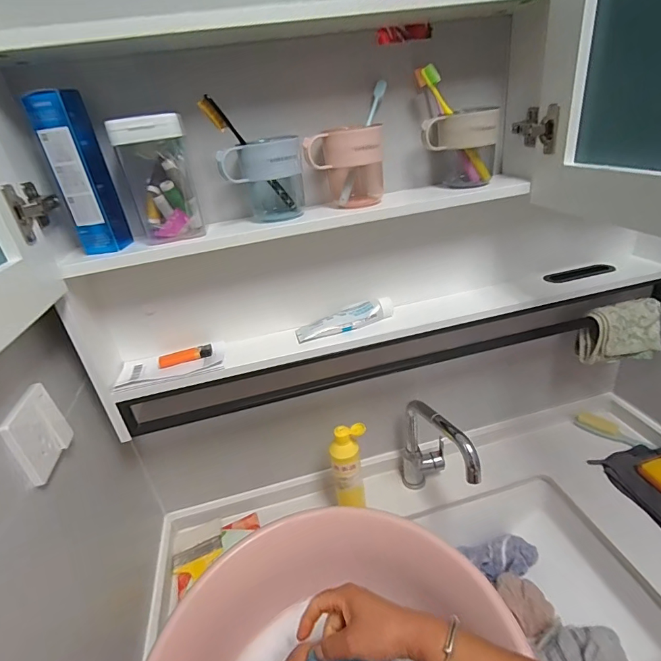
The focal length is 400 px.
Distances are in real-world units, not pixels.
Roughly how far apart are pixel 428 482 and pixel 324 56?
80.5cm

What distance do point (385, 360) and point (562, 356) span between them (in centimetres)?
45.2

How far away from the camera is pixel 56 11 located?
64.5 cm

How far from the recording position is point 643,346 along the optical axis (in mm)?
728

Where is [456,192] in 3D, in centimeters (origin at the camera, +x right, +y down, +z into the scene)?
(19.0, -20.8, 60.0)

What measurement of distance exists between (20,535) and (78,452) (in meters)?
0.138

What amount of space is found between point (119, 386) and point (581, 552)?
34.12 inches

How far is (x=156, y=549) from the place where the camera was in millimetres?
729

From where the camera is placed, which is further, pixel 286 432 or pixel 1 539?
pixel 286 432

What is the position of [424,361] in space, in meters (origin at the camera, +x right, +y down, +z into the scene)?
(0.187, 0.062, 0.803)

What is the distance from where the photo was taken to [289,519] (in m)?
0.612

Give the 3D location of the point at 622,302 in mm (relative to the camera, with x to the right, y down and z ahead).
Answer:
(534, -52, 736)

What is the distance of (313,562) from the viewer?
0.598 meters

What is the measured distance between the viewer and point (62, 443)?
0.492 metres

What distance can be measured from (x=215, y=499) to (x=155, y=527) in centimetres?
12.0

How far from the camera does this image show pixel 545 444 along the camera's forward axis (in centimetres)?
86.5

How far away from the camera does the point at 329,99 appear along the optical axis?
1.991ft

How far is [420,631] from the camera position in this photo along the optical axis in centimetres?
40.3

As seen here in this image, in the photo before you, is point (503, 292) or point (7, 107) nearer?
point (7, 107)

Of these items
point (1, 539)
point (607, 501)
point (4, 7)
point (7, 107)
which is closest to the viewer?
point (1, 539)

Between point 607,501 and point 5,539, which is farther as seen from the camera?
point 607,501

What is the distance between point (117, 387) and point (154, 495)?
0.302 meters

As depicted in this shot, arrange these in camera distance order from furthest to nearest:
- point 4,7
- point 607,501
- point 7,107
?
1. point 607,501
2. point 4,7
3. point 7,107
